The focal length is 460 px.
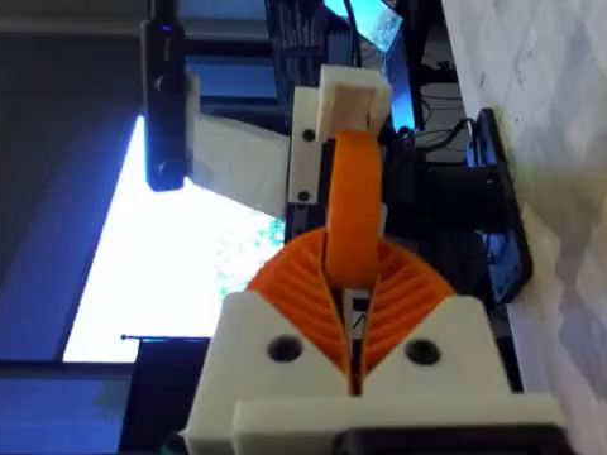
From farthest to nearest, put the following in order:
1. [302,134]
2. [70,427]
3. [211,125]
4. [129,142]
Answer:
[129,142], [70,427], [211,125], [302,134]

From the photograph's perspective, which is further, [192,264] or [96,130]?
[96,130]

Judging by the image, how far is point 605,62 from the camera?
0.277m

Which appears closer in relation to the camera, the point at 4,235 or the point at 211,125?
the point at 211,125

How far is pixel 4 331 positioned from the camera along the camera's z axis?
2.599 metres

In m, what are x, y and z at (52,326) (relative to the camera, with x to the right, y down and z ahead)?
(-1.349, 0.536, 2.622)

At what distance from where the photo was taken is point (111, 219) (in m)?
3.055

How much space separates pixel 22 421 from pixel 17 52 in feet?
9.241

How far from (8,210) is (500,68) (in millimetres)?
3248

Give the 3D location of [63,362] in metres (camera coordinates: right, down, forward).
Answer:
(-1.219, 0.690, 2.481)

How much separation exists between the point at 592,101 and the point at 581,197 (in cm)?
6.4

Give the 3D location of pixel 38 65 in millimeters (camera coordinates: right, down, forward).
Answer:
(-2009, -1242, 3676)

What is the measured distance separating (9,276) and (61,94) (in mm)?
1480

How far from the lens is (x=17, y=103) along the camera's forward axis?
3469 mm

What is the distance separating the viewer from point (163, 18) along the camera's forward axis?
1.064 feet

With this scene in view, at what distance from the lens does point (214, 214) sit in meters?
3.118

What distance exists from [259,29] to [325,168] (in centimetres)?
386.1

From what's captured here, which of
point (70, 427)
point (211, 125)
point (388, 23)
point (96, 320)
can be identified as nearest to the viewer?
point (211, 125)

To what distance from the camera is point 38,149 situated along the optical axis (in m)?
3.267

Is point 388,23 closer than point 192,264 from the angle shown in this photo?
Yes

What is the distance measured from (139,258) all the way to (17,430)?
104.9 centimetres

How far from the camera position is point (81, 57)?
375.2 cm

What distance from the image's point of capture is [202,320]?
108.78 inches
